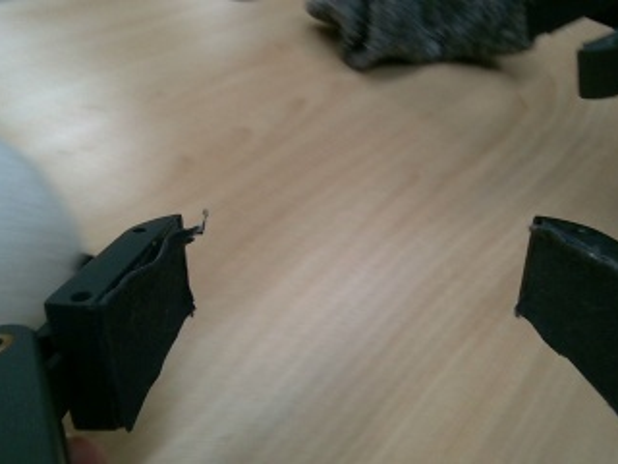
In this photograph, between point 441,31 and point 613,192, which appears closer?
point 613,192

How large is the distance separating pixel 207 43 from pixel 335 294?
0.233 metres

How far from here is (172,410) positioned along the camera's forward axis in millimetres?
152

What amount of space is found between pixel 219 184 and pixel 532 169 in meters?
0.190

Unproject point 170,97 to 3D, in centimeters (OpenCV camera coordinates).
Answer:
(-8.9, -8.7, 27.1)

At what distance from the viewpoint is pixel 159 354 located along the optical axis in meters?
0.078

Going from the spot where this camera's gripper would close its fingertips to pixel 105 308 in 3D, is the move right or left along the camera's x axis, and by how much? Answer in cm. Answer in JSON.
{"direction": "left", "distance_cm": 4.1}

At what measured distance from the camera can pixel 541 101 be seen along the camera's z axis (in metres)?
0.308

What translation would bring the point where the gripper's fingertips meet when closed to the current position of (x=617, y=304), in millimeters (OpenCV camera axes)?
(38, 4, -48)

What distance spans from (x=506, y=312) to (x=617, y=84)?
103mm

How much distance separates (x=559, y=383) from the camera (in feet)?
0.561

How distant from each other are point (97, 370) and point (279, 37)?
0.322 m

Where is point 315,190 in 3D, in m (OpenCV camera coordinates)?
(0.004, -0.023, 0.229)

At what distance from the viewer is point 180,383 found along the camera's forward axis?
15.8 centimetres

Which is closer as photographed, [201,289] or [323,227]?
[201,289]

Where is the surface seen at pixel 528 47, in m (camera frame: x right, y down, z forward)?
(0.164, -0.138, 0.311)

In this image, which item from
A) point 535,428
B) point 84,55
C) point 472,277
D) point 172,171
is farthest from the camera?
point 84,55

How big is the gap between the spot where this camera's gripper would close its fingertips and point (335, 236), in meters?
0.096

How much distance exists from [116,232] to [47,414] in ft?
0.532

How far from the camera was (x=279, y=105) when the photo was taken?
27.6 centimetres

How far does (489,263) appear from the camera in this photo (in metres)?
0.207

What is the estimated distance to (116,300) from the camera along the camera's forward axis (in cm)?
6.6

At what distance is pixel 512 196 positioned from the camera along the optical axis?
9.46 inches

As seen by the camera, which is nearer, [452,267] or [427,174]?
[452,267]

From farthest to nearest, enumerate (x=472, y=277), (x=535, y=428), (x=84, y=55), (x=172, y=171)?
(x=84, y=55) > (x=172, y=171) > (x=472, y=277) > (x=535, y=428)

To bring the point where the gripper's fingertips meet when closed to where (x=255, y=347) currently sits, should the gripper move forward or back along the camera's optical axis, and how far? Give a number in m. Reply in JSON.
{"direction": "forward", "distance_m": 0.056}

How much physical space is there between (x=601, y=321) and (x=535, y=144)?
0.789ft
